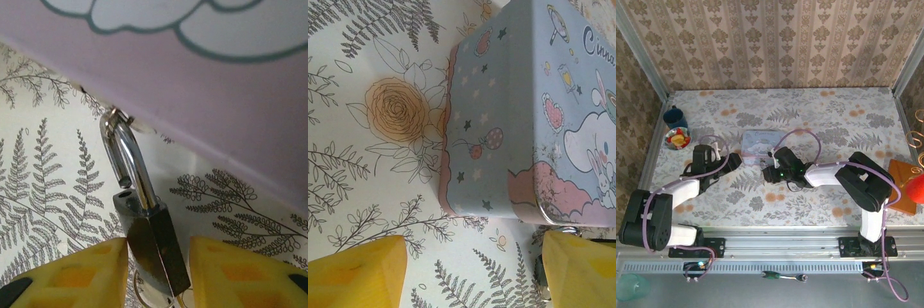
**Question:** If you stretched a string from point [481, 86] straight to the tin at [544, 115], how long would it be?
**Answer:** Looks like 1.8 in.

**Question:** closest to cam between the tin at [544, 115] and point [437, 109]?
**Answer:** the tin at [544, 115]

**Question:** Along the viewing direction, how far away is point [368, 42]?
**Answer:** I'd say 5.7 in.

